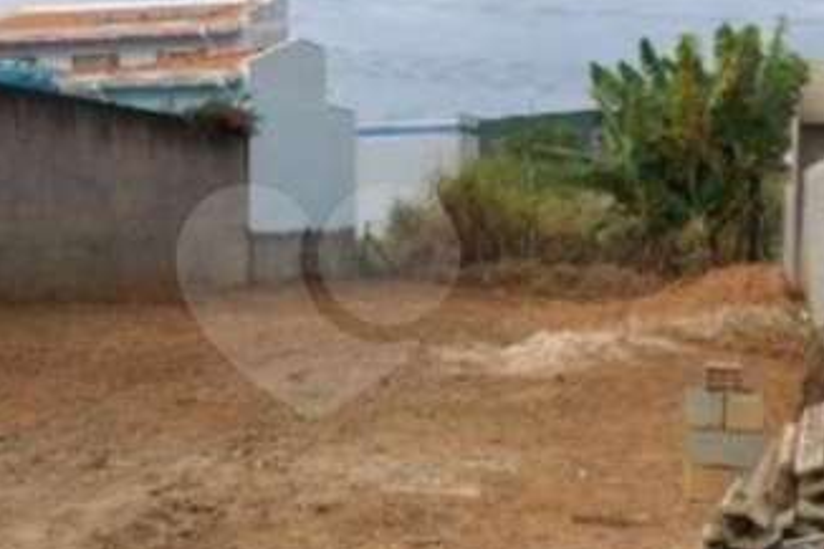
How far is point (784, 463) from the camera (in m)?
4.469
